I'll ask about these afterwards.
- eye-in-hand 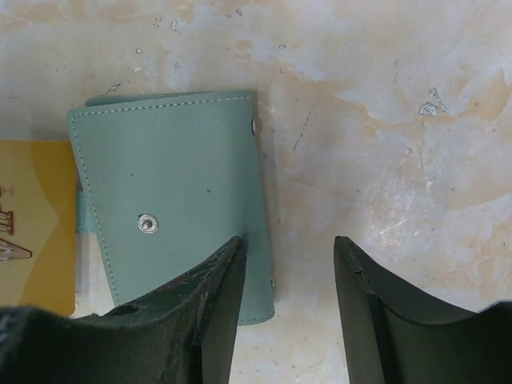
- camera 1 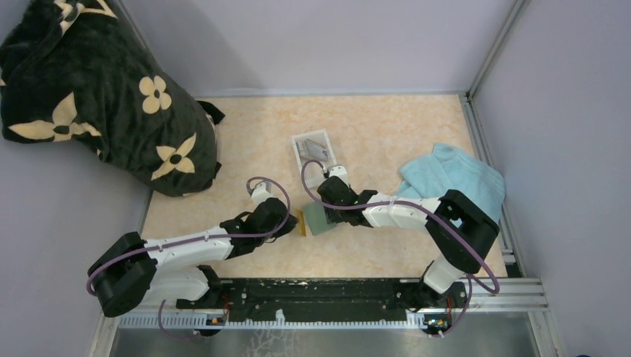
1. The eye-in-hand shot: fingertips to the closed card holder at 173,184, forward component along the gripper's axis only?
17 mm
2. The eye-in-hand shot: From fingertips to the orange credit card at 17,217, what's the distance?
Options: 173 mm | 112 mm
112 mm
